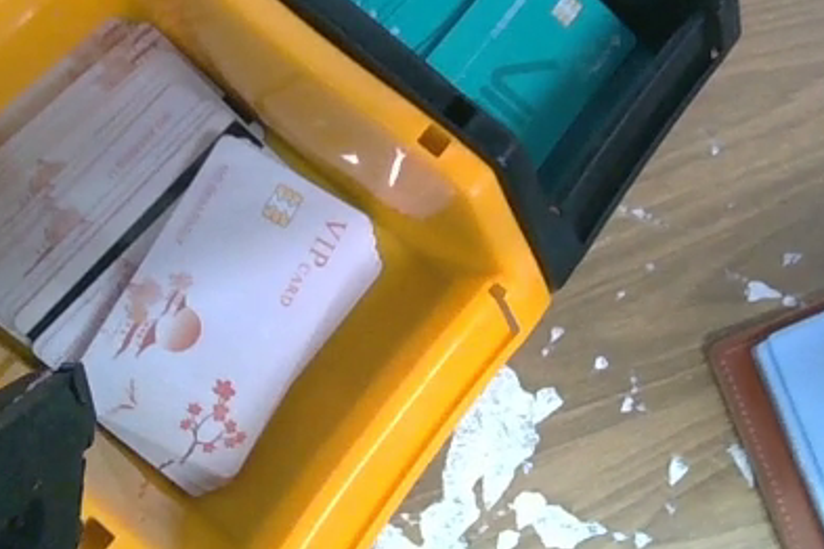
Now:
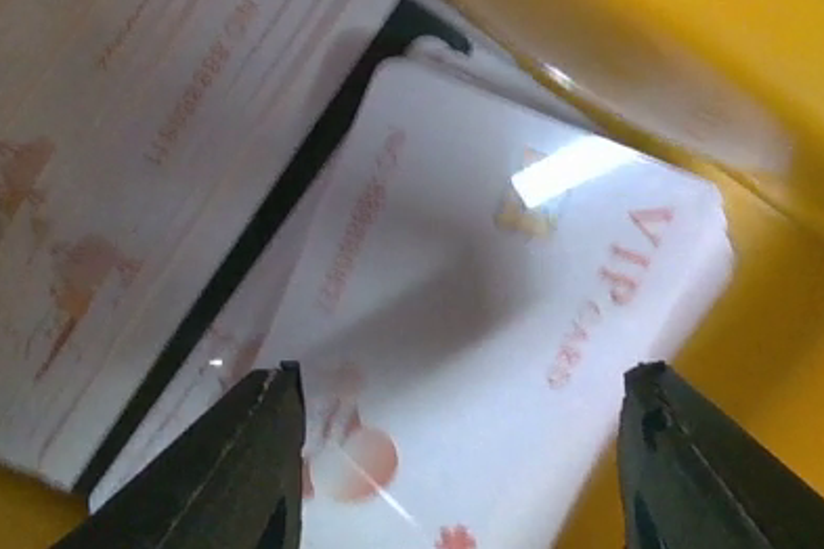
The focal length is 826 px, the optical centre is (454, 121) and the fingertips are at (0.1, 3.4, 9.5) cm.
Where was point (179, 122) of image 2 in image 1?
[126, 160]
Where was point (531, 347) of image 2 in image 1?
[273, 282]
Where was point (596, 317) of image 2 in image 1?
[307, 271]
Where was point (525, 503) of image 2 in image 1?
[263, 374]
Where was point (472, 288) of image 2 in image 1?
[248, 246]
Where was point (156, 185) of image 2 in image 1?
[109, 187]
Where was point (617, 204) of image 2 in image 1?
[321, 216]
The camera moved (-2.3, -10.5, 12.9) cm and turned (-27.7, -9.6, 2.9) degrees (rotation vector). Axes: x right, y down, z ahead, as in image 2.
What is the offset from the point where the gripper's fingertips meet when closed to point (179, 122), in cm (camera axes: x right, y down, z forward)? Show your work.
Match in image 1: (126, 160)
Lens distortion: small
Corrected for the turn = (126, 160) rotated by (27.7, 9.6, -2.9) degrees = (249, -241)
Parallax in y = -241 - 122 = -363 px
Pixels from centre = -241 - 121 = -362 px
Depth = (focal length * move down - pixels from centre * move ahead) / parallax = (826 * (-10.5) - (-362) * 12.9) / (-363) = (-8673 - (-4669.8)) / (-363) = -4003.2 / (-363) = 11.0 cm
Right of the camera = (x - centre x) * depth / focal length = (179 - 454) * 11.0 / 826 = -3.7 cm
Down from the camera = (y - centre y) * depth / focal length = (122 - 121) * 11.0 / 826 = 0.0 cm
Offset = (right, down, depth) - fingertips = (-3.7, 0.0, 11.0) - (0.1, 3.4, 9.5) = (-3.8, -3.4, 1.5) cm
If I closed now, would that point be between the fingertips? no
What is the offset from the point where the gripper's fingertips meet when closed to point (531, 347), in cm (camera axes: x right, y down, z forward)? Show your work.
Match in image 1: (273, 282)
Lens distortion: small
Corrected for the turn = (273, 282) rotated by (27.7, 9.6, -2.9) degrees = (412, -121)
Parallax in y = -121 - 347 = -468 px
Pixels from centre = -121 - 121 = -242 px
Depth = (focal length * move down - pixels from centre * move ahead) / parallax = (826 * (-10.5) - (-242) * 12.9) / (-468) = (-8673 - (-3121.8)) / (-468) = -5551.2 / (-468) = 11.9 cm
Right of the camera = (x - centre x) * depth / focal length = (531 - 454) * 11.9 / 826 = 1.1 cm
Down from the camera = (y - centre y) * depth / focal length = (347 - 121) * 11.9 / 826 = 3.3 cm
Offset = (right, down, depth) - fingertips = (1.1, 3.3, 11.9) - (0.1, 3.4, 9.5) = (1.0, -0.1, 2.4) cm
If I closed now, would that point be between the fingertips? no
